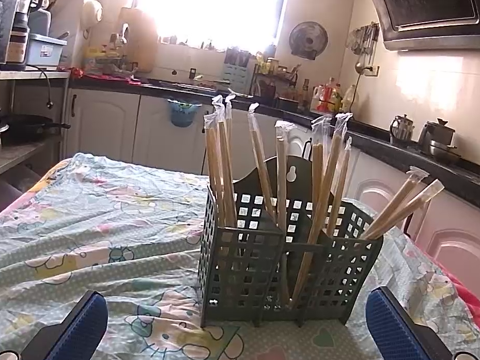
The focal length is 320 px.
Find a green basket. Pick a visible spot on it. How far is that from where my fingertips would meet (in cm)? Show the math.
Where the fingertips would meet: pixel (231, 292), depth ≈ 13.1 cm
Green basket: pixel (239, 267), depth ≈ 28.5 cm
Ahead = object depth − fingertip depth = 28.5 − 13.1 = 15.4 cm
Right of the fingertips ≈ 0.7 cm
Down from the fingertips ≈ 1.8 cm
Total distance = √(ahead² + right² + down²) = √(15.4² + 0.7² + 1.8²) = 15.5 cm
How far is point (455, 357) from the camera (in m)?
0.064
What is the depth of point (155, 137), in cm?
170.2
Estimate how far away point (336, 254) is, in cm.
29.7
